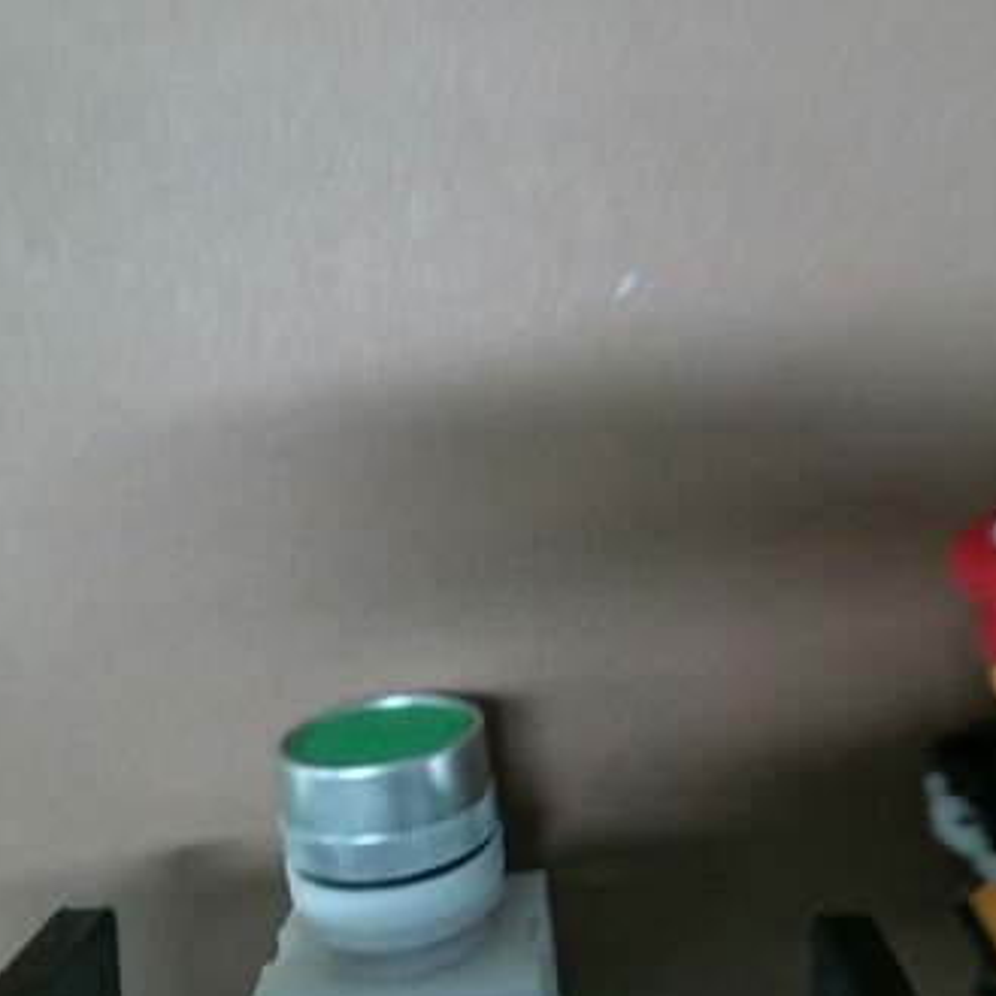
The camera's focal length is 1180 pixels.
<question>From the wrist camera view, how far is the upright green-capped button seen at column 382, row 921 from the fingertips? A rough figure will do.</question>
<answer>1 inch</answer>
